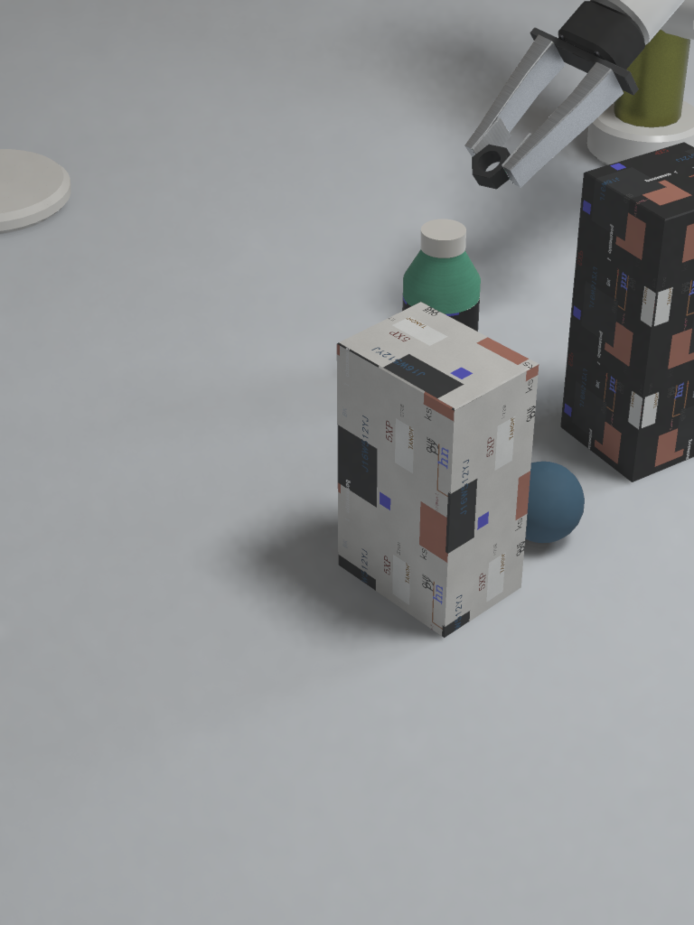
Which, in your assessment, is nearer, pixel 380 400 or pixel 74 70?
pixel 380 400

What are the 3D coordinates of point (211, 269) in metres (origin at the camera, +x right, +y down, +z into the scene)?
(-0.106, -0.151, 1.280)

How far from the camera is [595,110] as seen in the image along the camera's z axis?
1117 millimetres

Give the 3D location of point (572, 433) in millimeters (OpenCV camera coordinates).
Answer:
(151, -20, 1092)

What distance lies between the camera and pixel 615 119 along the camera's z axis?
4.664ft

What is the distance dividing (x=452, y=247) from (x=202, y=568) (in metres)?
0.270

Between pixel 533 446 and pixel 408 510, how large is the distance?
0.667ft

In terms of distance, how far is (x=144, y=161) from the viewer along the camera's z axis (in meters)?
1.437

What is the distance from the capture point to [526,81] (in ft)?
3.736

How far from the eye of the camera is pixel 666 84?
1.386 m

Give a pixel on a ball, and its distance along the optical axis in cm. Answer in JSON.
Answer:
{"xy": [552, 502], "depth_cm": 97.1}

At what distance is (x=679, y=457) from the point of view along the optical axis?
41.95 inches

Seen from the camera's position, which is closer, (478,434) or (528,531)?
(478,434)

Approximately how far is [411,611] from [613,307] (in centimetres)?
23.1

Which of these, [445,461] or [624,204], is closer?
[445,461]

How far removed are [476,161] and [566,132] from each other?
0.210 ft

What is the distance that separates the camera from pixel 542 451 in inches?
42.58

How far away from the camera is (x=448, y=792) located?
83.8cm
